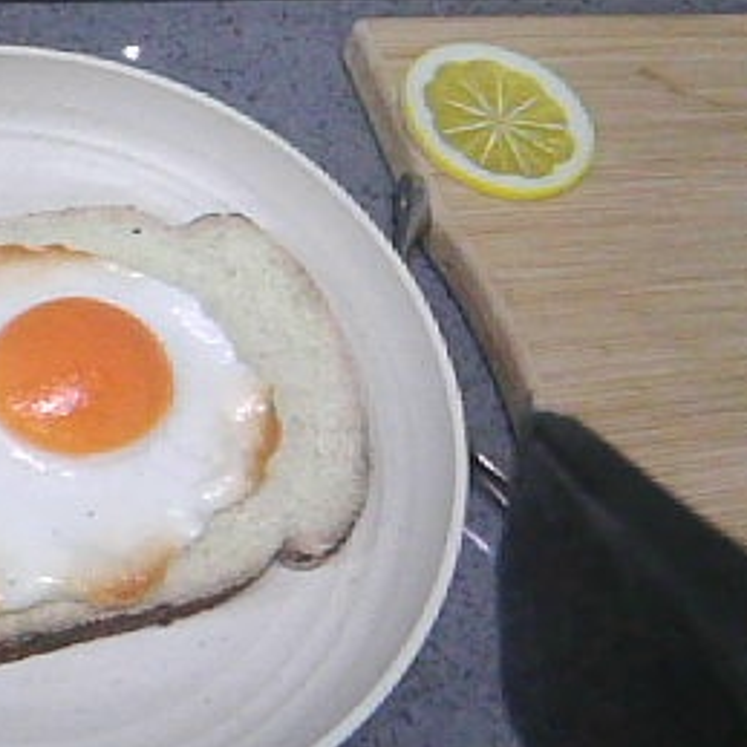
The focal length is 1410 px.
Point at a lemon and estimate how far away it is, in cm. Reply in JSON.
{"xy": [491, 116], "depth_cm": 40.9}
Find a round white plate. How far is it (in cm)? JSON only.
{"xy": [134, 736], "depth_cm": 28.3}
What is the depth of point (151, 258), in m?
0.342
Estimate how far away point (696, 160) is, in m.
0.425
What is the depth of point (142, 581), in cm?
28.7
